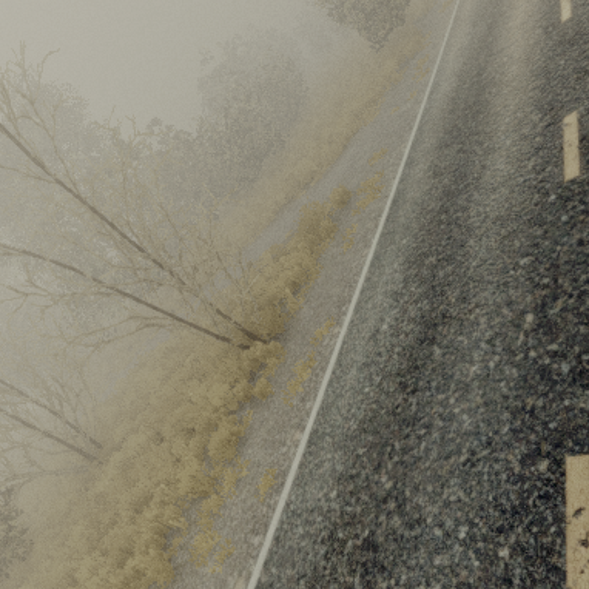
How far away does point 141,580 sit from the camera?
8.05 metres

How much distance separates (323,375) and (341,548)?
3100 mm

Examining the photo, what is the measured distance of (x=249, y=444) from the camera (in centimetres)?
821

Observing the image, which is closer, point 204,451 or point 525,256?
point 525,256

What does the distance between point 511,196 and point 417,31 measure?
16.1 m

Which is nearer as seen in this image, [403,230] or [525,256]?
[525,256]

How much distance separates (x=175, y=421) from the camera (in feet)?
35.4

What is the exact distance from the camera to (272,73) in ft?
92.6

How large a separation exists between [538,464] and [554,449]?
0.54ft

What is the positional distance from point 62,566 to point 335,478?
26.6ft

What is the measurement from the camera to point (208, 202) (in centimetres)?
2607

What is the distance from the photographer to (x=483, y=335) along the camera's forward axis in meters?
5.29

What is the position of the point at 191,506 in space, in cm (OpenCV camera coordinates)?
(-174, 352, 833)

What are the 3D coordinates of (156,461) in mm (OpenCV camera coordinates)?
(-2837, 3384, 10073)

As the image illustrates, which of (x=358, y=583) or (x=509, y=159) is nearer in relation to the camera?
(x=358, y=583)

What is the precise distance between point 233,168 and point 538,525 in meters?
23.0

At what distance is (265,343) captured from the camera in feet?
34.2

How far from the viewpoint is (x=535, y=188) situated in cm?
627

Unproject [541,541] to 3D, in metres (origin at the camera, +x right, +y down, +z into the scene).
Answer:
(1.67, 1.67, 3.54)

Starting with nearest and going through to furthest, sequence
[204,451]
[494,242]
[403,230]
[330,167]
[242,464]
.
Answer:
[494,242]
[242,464]
[403,230]
[204,451]
[330,167]

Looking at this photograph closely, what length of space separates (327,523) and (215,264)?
1656 cm

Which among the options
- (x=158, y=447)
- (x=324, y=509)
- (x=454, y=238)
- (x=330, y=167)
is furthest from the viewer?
(x=330, y=167)

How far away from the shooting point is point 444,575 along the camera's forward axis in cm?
391
